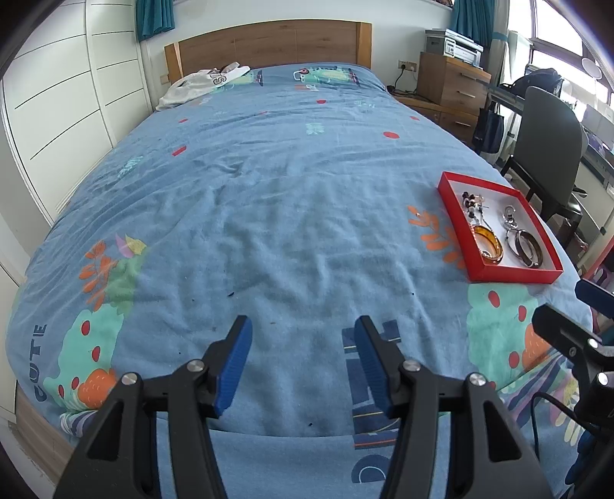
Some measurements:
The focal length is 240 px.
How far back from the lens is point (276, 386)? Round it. The z-distance from the camera to point (276, 386) is 19 cm.
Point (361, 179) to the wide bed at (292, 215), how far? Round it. The actual distance between point (361, 179) and the wide bed at (292, 215) is close to 15 cm.
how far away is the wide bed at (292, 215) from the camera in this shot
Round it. The photo places the wide bed at (292, 215) at a depth of 32 cm.
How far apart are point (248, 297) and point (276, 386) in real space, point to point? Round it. Point (276, 386) lies at a distance from point (248, 297) of about 10 cm.
